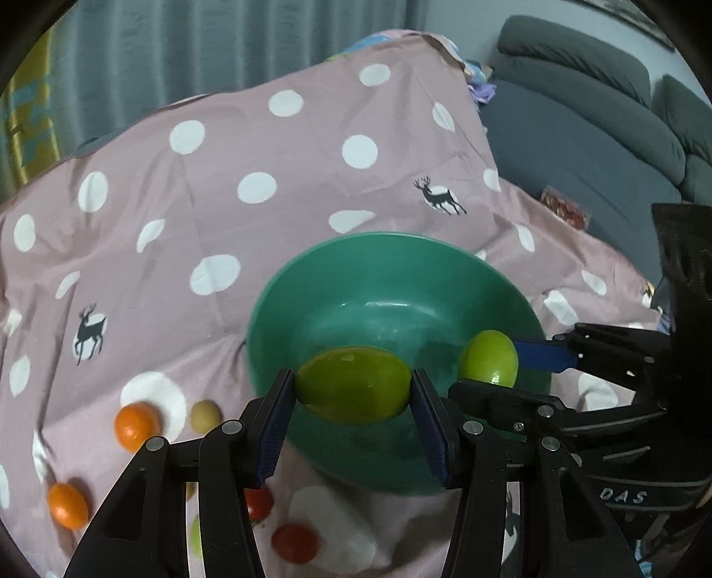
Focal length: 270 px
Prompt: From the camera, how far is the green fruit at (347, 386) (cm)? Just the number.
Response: 10

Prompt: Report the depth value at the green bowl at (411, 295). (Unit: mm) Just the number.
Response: 267

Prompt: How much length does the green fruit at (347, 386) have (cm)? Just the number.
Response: 5

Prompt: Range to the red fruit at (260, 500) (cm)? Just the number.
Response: 14

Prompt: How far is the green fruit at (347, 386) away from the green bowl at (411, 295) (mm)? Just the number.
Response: 181

